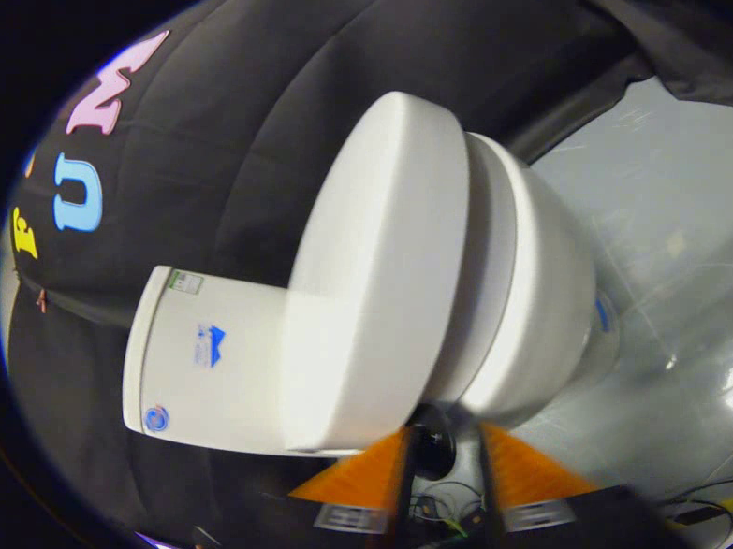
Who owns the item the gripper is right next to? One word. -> Unknown
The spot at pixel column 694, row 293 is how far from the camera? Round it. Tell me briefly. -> Maybe 21 cm.
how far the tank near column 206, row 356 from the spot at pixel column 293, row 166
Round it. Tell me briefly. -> Straight line: 45 cm.
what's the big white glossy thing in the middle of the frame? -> A toilet
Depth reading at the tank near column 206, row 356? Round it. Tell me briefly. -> It's about 44 cm away.
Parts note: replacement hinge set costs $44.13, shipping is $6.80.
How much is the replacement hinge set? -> The replacement hinge set costs $44.13.
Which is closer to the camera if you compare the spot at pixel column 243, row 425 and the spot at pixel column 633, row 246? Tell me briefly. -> The spot at pixel column 633, row 246 is closest.
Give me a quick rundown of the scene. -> A white toilet stands on a shiny grey floor in front of black fabric, appearing tilted in the wrist view. Colorful letters are stuck on the fabric at the upper left. Two orange gripper fingers and some cables show at the bottom.
